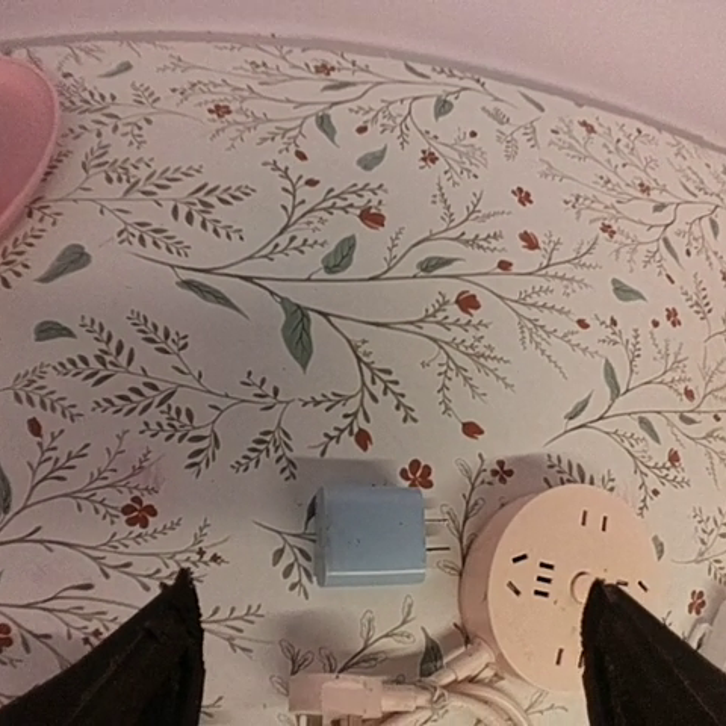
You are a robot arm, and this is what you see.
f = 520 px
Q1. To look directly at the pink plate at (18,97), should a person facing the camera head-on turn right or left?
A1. right

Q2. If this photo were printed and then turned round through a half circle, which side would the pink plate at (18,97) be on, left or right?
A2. right

